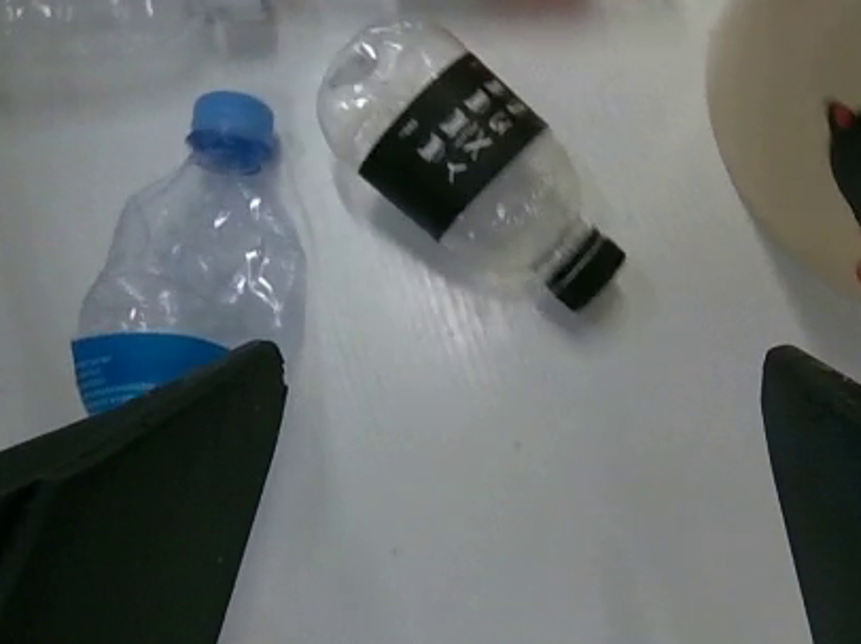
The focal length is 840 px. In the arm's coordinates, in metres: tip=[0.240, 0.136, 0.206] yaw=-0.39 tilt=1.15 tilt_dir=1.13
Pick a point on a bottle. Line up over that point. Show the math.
Bottle: pixel (420, 119)
Where the gripper would land: (481, 433)
Offset right in the image ≈ -0.027 m
Offset up in the image ≈ 0.108 m
Image right, in the arm's axes = (cos(yaw), sin(yaw)) = (cos(-0.39), sin(-0.39)) = (0.925, -0.380)
Image up, in the arm's axes = (-sin(yaw), cos(yaw)) = (0.380, 0.925)
Move = offset right × image right + offset up × image up = -0.027 × (0.925, -0.380) + 0.108 × (0.380, 0.925) = (0.016, 0.110) m
Goal = tip + move = (0.240, 0.136) + (0.016, 0.110) = (0.256, 0.246) m
Distance to move = √(0.016² + 0.110²) = 0.111 m
Lined up to begin with (within 0.02 m)? 0.111 ≥ 0.02, so no
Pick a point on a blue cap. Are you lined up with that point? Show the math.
Blue cap: pixel (232, 123)
Where the gripper would land: (481, 433)
Offset right in the image ≈ -0.103 m
Offset up in the image ≈ 0.117 m
Image right, in the arm's axes = (cos(yaw), sin(yaw)) = (cos(-0.39), sin(-0.39)) = (0.925, -0.380)
Image up, in the arm's axes = (-sin(yaw), cos(yaw)) = (0.380, 0.925)
Move = offset right × image right + offset up × image up = -0.103 × (0.925, -0.380) + 0.117 × (0.380, 0.925) = (-0.051, 0.147) m
Goal = tip + move = (0.240, 0.136) + (-0.051, 0.147) = (0.189, 0.283) m
Distance to move = √((-0.051)² + 0.147²) = 0.156 m
Lined up (within 0.02 m)? 0.156 ≥ 0.02, so no
